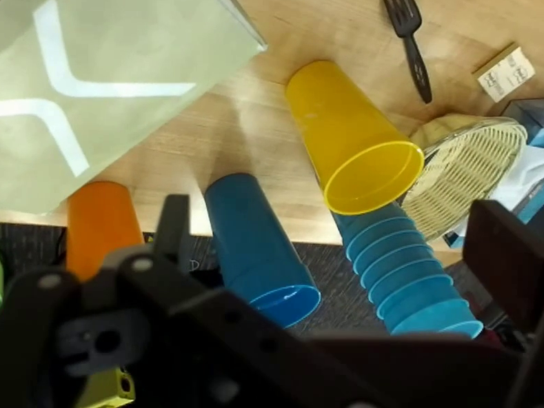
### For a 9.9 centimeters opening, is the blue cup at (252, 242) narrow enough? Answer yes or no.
yes

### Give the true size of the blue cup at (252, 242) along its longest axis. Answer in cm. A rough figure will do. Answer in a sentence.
The length of the blue cup at (252, 242) is about 17 centimeters.

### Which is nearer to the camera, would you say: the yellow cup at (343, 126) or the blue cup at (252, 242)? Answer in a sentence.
Depth-wise, of the yellow cup at (343, 126) and the blue cup at (252, 242), the nearer is the yellow cup.

